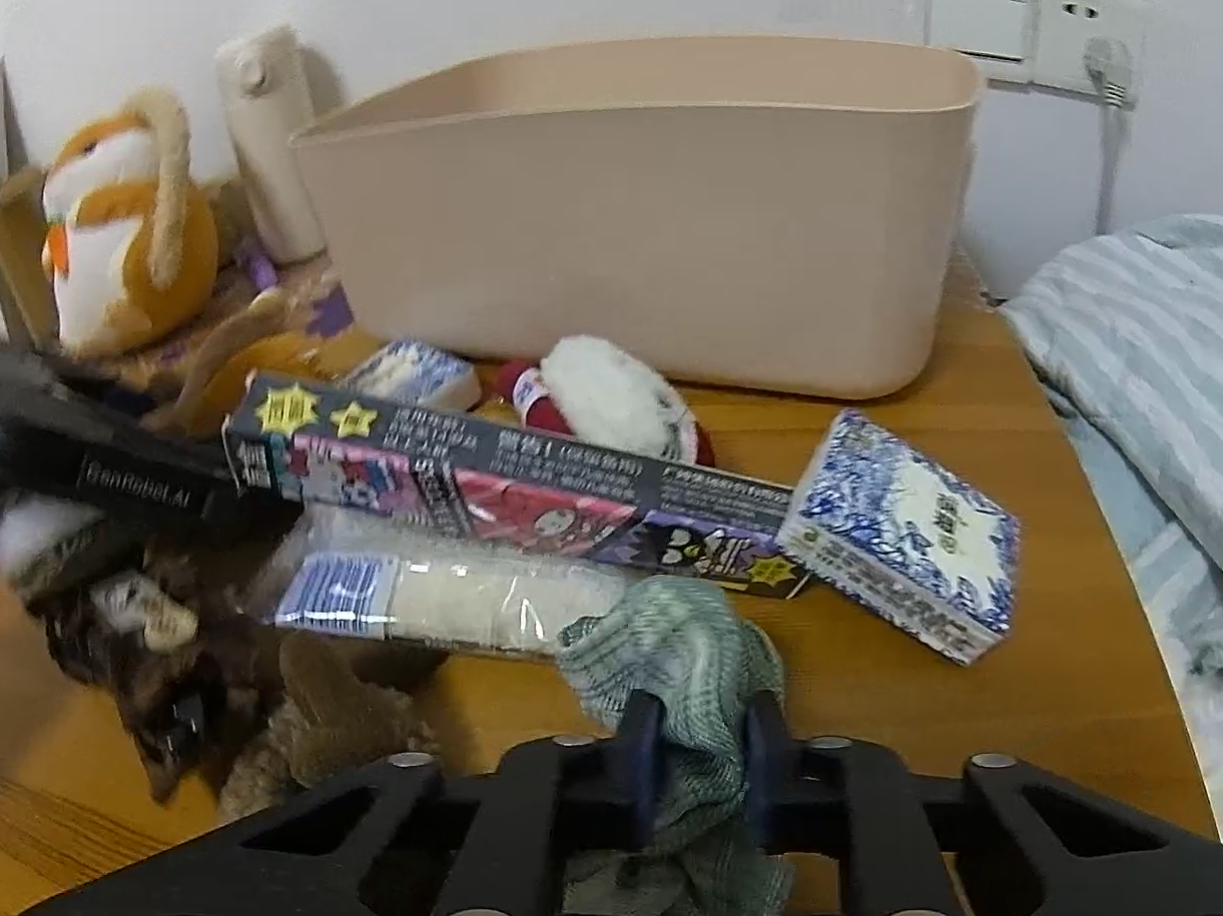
Quick check: width of the long printed box at pixel (466,475)?
A. 2.9 cm
B. 4.9 cm
Answer: A.
Is the beige plastic bin or is the long printed box at pixel (466,475) the farther one from the camera?
A. the long printed box
B. the beige plastic bin
Answer: B.
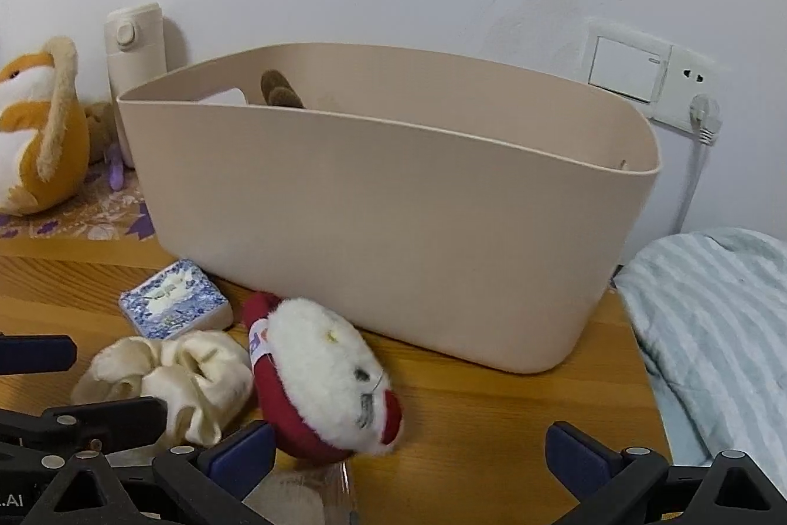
Quick check: width of the plush toy at pixel (329,400)?
A. 14.2 cm
B. 8.2 cm
C. 2.8 cm
D. 4.8 cm
Answer: D.
Is the striped blanket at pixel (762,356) or is the plush toy at pixel (329,400) the farther one from the camera?
A. the plush toy
B. the striped blanket
Answer: B.
